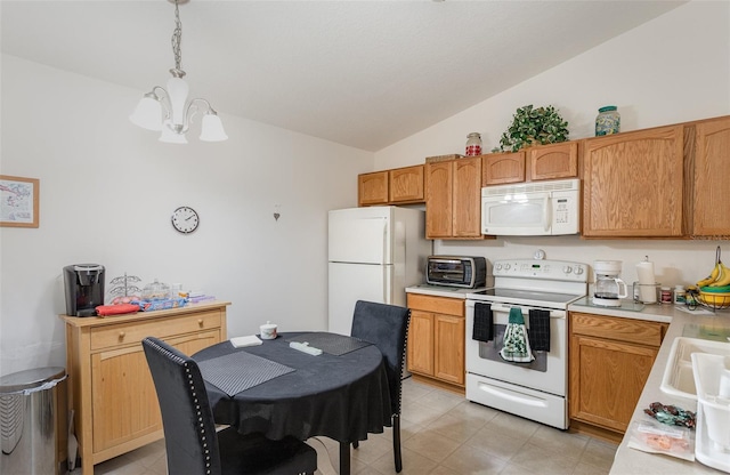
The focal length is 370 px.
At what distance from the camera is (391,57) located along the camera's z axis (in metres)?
2.67

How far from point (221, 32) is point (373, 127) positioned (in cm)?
187

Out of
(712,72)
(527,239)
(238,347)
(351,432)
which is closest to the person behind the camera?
(351,432)

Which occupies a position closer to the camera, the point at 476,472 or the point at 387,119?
the point at 476,472

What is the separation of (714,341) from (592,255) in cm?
156

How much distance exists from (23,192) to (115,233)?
1.71ft

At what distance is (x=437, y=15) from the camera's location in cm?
231

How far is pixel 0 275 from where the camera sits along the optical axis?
83.1 inches

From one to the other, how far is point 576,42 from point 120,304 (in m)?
3.74

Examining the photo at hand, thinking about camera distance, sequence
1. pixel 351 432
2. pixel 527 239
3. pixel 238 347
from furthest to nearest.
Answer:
pixel 527 239 → pixel 238 347 → pixel 351 432

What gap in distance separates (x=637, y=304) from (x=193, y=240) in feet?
10.9

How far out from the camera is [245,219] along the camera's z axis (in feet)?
10.7

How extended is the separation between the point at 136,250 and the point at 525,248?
3.17m

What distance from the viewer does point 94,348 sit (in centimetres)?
210

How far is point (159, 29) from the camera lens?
6.80ft

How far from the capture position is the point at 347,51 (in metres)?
2.54

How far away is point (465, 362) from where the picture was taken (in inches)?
124

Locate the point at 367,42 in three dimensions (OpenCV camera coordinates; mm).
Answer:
(19, -1295, 2471)

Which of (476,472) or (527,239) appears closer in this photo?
(476,472)

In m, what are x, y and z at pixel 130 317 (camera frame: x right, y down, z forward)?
(-1.39, 0.48, 2.21)

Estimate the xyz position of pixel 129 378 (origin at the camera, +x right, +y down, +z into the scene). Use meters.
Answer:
(-1.42, 0.85, 2.24)

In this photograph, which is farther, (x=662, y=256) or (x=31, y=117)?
(x=662, y=256)

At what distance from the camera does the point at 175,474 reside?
147 cm
